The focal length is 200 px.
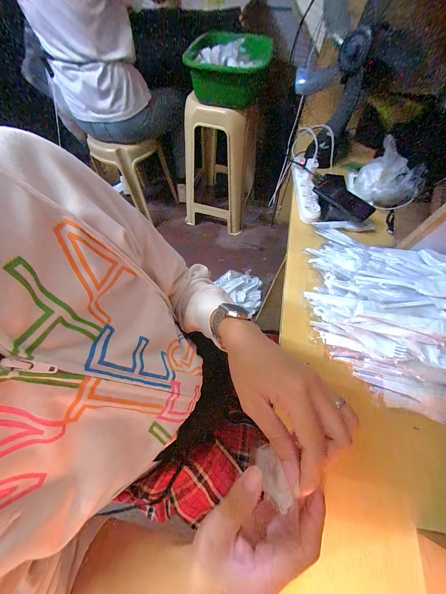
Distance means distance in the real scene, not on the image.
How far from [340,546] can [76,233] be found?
0.531 meters

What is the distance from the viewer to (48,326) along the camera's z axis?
144mm

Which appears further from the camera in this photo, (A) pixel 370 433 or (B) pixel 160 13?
(B) pixel 160 13

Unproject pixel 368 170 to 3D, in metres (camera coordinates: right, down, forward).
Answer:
(0.410, -0.359, 0.570)

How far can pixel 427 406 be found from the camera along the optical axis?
1.147 ft

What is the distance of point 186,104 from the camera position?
831 mm

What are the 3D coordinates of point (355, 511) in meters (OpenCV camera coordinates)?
(0.204, 0.331, 0.311)

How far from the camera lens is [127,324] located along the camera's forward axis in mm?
213

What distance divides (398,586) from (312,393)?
36.2 centimetres

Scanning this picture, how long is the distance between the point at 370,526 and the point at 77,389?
0.449m

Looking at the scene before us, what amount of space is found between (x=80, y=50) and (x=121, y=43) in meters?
0.180

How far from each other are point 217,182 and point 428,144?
1012 millimetres

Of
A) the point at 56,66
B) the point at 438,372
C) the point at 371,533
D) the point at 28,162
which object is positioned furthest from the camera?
the point at 56,66

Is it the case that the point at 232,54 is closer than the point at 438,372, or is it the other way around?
the point at 438,372

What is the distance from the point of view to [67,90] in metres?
0.762

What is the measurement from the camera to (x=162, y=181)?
4.074 feet

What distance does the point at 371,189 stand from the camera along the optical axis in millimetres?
566

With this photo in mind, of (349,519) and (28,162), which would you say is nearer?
(28,162)

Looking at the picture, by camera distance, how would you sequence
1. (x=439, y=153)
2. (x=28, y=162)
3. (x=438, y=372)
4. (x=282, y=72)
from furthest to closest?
(x=282, y=72) > (x=439, y=153) > (x=438, y=372) > (x=28, y=162)

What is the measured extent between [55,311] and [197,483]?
0.378 meters

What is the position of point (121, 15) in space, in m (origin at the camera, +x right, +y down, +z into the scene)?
(-0.342, -0.955, 0.682)

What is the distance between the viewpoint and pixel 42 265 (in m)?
0.140

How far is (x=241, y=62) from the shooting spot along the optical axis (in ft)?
2.390
